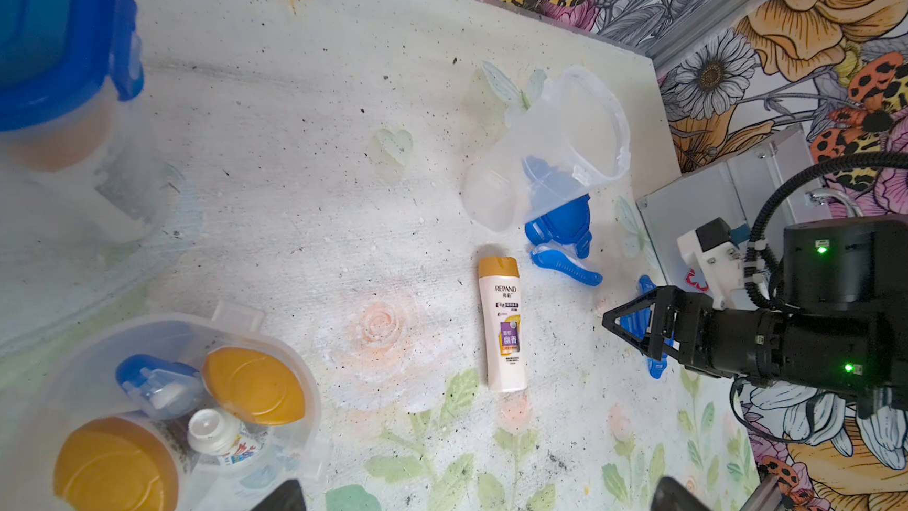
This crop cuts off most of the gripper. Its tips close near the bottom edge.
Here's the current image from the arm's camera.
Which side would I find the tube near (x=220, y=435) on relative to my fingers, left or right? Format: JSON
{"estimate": "left"}
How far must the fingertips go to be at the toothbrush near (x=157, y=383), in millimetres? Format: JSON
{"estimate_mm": 130}
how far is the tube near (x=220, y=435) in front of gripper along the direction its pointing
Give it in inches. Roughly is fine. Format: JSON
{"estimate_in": 2}
